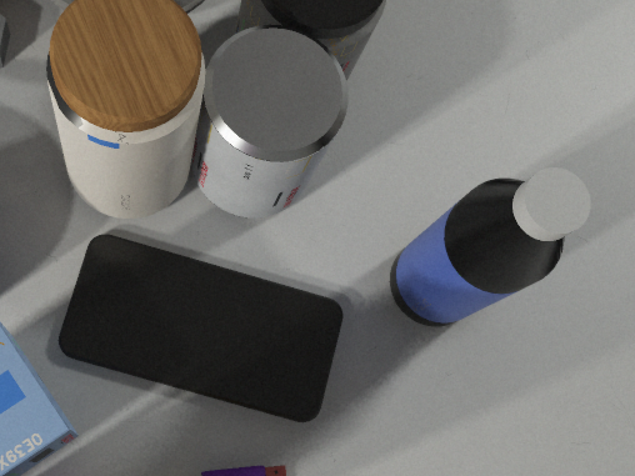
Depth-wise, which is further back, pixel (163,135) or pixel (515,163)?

pixel (515,163)

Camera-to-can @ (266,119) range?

0.456 m

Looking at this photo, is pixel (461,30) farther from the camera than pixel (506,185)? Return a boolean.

true

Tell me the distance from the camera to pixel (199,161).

0.520 m

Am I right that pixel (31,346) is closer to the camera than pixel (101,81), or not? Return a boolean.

false

